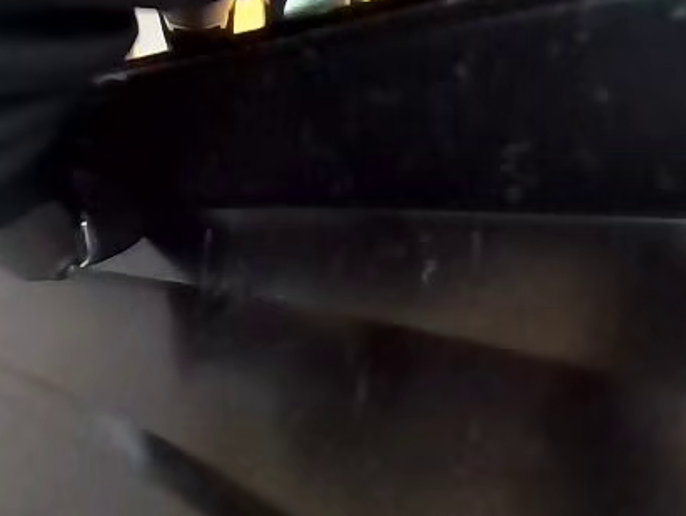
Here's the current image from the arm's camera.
Quick sanity check: the surface at x=186, y=309 more than 0.05 m out from the camera? Return a boolean.
true
Please tell me the depth of the surface at x=625, y=129 as seen from the camera. In meters, please.
about 0.074 m
distance from camera to the surface at x=49, y=409 (meters)?
about 0.098 m
Please tell me the depth of the surface at x=588, y=204 as seen from the camera. In meters, please.
about 0.083 m
